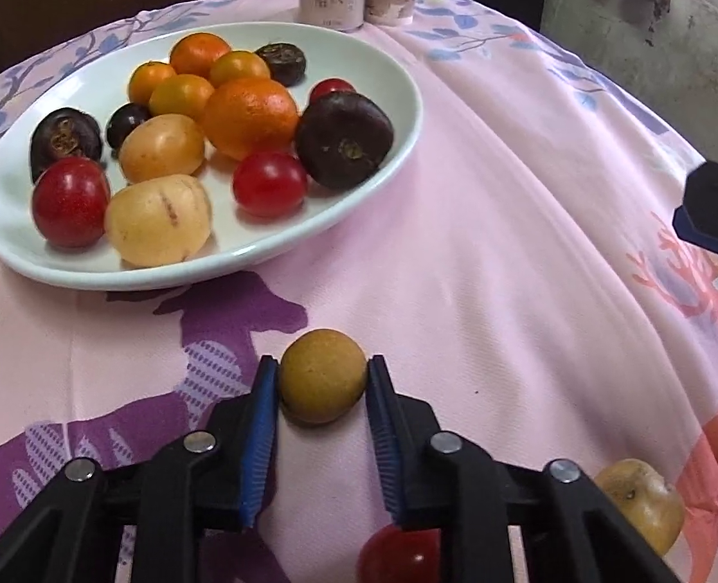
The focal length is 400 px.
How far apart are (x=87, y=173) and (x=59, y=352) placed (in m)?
0.076

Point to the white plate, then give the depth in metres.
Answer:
(211,266), 0.116 metres

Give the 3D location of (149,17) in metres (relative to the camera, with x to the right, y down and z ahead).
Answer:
(-0.249, -0.336, 0.347)

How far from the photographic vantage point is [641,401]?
13.4cm

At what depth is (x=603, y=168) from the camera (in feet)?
0.692

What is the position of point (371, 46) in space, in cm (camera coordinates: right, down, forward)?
(1.1, -15.9, 22.4)

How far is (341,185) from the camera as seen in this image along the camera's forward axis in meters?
0.166

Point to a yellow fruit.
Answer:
(642,504)

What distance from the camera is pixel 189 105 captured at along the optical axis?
7.11 inches

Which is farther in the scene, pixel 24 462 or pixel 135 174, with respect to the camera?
pixel 135 174

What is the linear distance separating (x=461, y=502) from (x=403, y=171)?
173 mm

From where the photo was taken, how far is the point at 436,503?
6.9 centimetres

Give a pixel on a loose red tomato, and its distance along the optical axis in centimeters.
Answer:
(401, 568), 8.3 centimeters

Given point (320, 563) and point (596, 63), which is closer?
point (320, 563)

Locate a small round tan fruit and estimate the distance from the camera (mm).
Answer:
[322, 376], 113 mm

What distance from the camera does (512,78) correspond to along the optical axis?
10.74 inches

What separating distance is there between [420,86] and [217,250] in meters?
0.202

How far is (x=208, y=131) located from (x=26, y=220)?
4.28 inches

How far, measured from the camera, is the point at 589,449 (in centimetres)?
12.5

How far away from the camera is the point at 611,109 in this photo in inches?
10.48

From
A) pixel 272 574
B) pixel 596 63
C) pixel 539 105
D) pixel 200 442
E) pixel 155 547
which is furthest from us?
pixel 596 63
